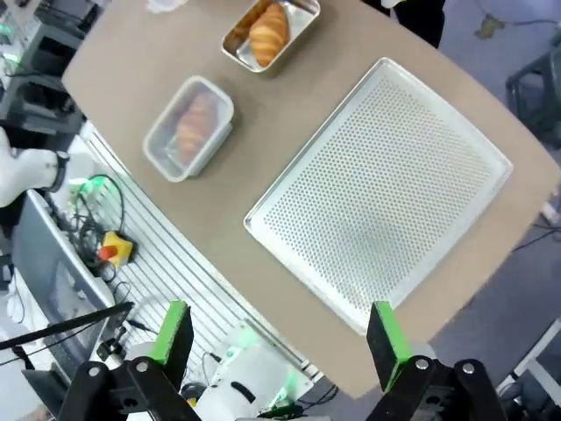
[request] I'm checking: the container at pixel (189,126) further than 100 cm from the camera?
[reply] no
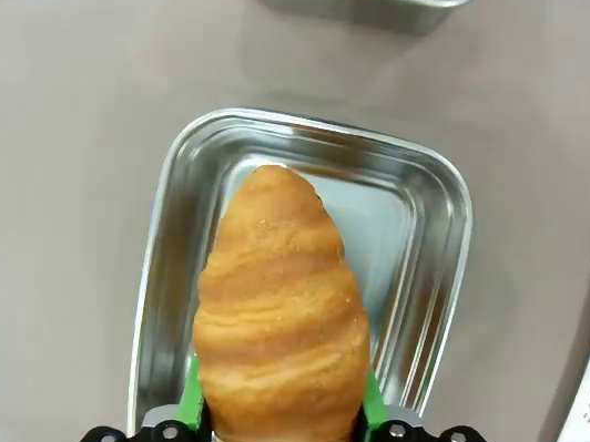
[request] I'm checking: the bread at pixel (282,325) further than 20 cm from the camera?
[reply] no
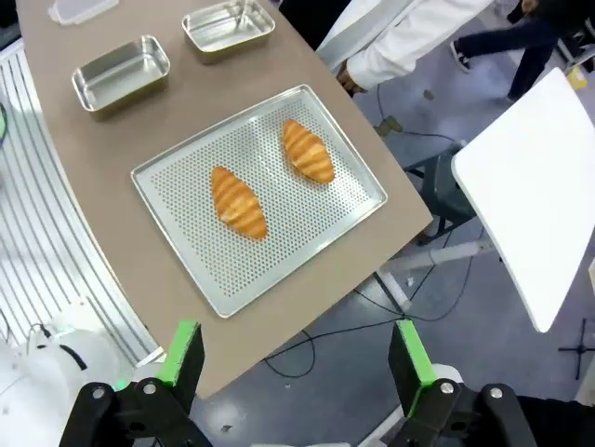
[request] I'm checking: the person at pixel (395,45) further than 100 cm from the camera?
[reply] no
